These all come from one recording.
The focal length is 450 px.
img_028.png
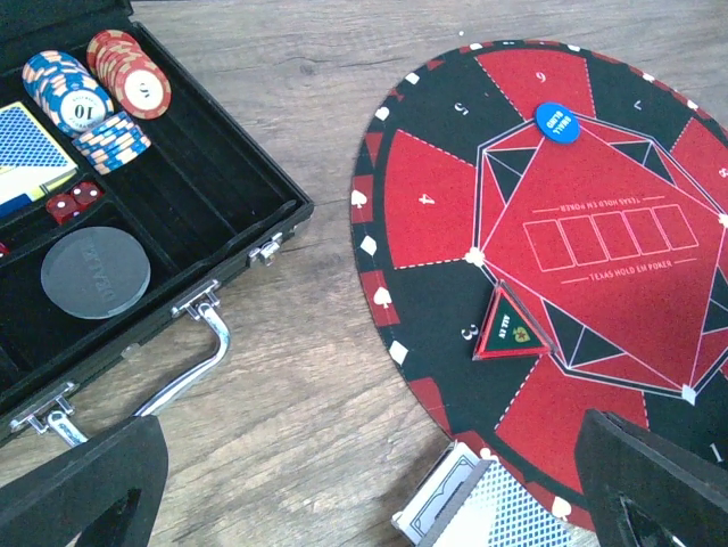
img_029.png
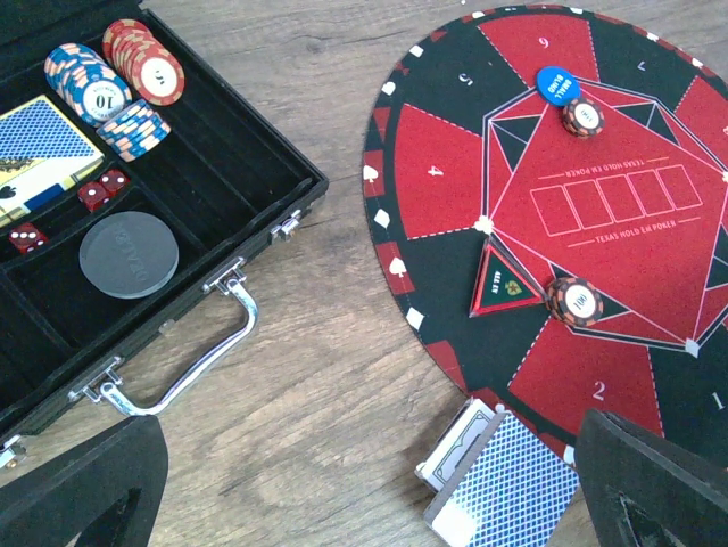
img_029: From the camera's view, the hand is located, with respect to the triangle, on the left.
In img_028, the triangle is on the right.
